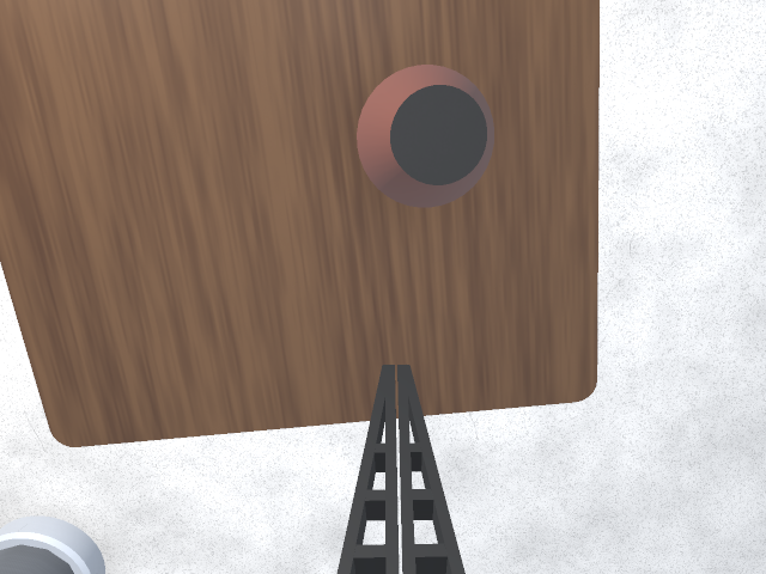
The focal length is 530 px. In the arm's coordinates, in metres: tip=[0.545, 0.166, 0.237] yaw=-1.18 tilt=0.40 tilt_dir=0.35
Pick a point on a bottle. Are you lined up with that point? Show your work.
Bottle: pixel (425, 135)
Going straight down, the gripper lands at: (388, 239)
Error right in the picture ≈ 0.011 m
Error up in the picture ≈ 0.061 m
Picture right, in the arm's axes = (cos(yaw), sin(yaw)) = (cos(-1.18), sin(-1.18)) = (0.381, -0.925)
Picture up, in the arm's axes = (-sin(yaw), cos(yaw)) = (0.925, 0.381)
Move = error right × picture right + error up × picture up = 0.011 × (0.381, -0.925) + 0.061 × (0.925, 0.381) = (0.061, 0.013) m
Goal = tip + move = (0.545, 0.166) + (0.061, 0.013) = (0.606, 0.179) m
Length of the move = √(0.061² + 0.013²) = 0.062 m
Lined up (within 0.02 m)? 0.062 ≥ 0.02, so no
